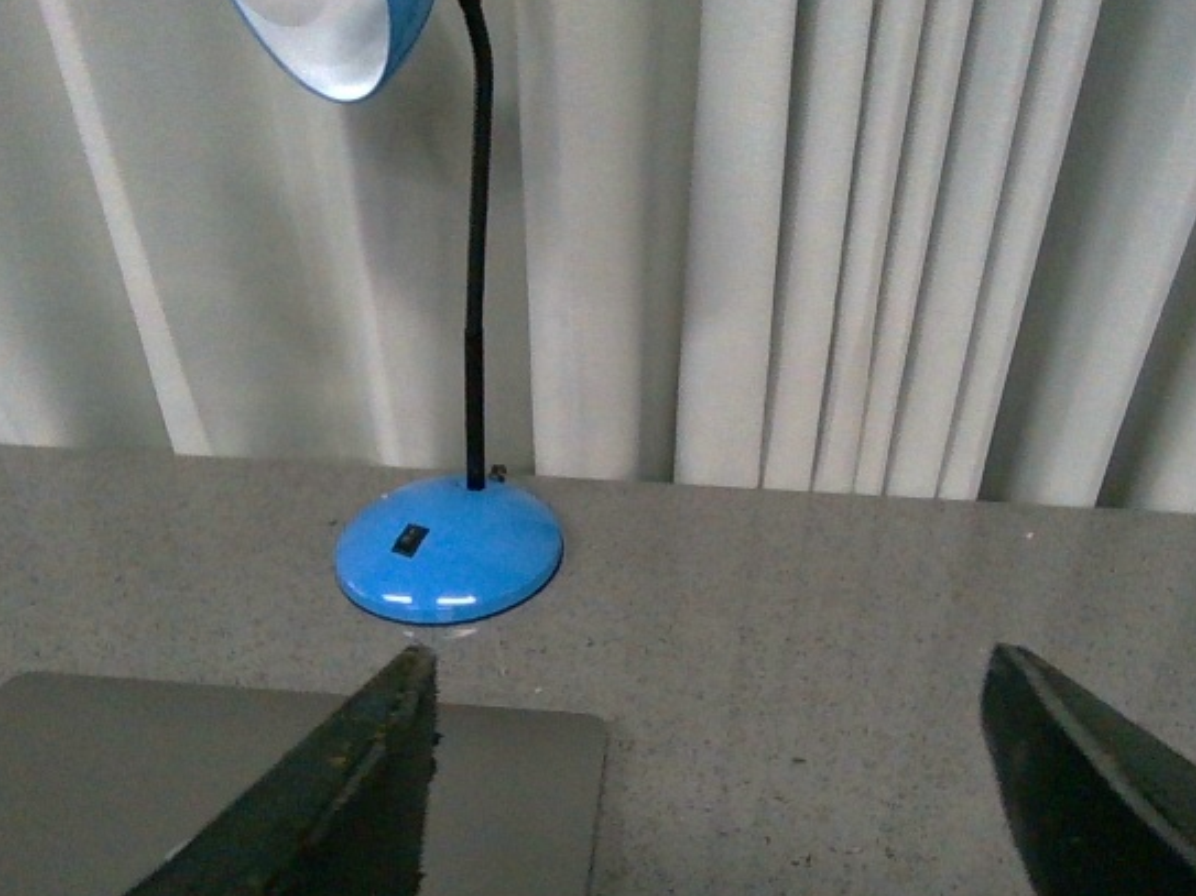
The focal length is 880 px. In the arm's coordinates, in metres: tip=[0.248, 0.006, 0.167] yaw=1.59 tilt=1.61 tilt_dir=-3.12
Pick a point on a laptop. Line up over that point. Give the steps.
Laptop: pixel (78, 782)
Where the gripper would land: below the image
Offset right in the image ≈ -0.260 m
Offset up in the image ≈ 0.203 m
Image right, in the arm's axes = (cos(yaw), sin(yaw)) = (cos(1.59), sin(1.59)) = (-0.019, 1.000)
Image up, in the arm's axes = (-sin(yaw), cos(yaw)) = (-1.000, -0.019)
Move = offset right * image right + offset up * image up = -0.260 * (-0.019, 1.000) + 0.203 * (-1.000, -0.019) = (-0.198, -0.264) m
Goal = tip + move = (0.248, 0.006) + (-0.198, -0.264) = (0.050, -0.258) m
Length of the move = sqrt((-0.198)^2 + (-0.264)^2) = 0.330 m
Lined up before moving (within 0.02 m)? 0.330 >= 0.02, so no
